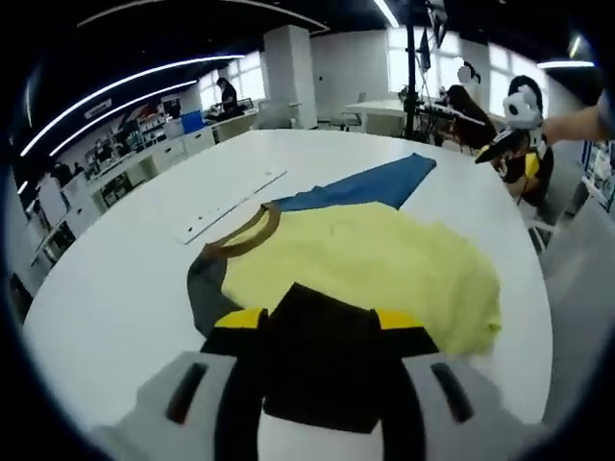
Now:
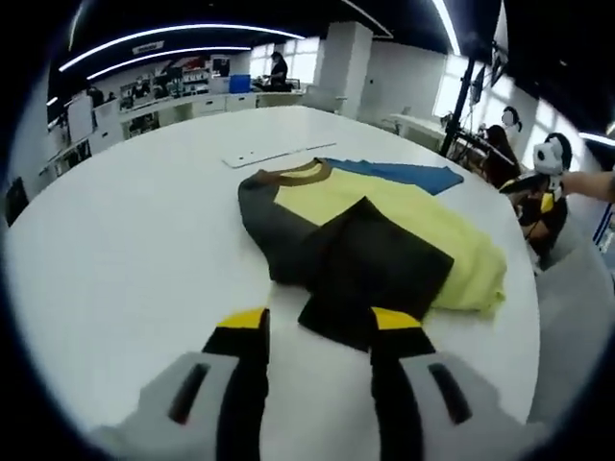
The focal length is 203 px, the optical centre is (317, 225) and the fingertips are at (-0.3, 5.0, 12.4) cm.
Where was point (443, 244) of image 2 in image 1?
[418, 287]
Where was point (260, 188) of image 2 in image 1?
[209, 268]
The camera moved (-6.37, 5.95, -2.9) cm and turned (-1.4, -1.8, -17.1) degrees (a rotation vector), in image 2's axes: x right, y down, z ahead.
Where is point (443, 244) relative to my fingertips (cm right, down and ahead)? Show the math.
Same point in image 1: (418, 287)
Lens distortion: too large to triangulate
Estimated depth ≈ 18.0 cm
Right of the camera ≈ 13.0 cm
Down from the camera ≈ 1.9 cm
Offset = (right, down, depth) − fingertips = (13.0, 1.9, 18.0) − (-0.3, 5.0, 12.4) = (13.3, -3.1, 5.6) cm
Would closing now pinch that exact spot? no
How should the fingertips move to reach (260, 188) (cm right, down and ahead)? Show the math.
Same point in image 1: (209, 268)
Lens distortion: too large to triangulate
Estimated depth ≈ 26.4 cm
Right of the camera ≈ -7.6 cm
Down from the camera ≈ -5.0 cm
Offset = (right, down, depth) − fingertips = (-7.6, -5.0, 26.4) − (-0.3, 5.0, 12.4) = (-7.3, -10.0, 14.0) cm
Would closing now pinch that exact spot? no
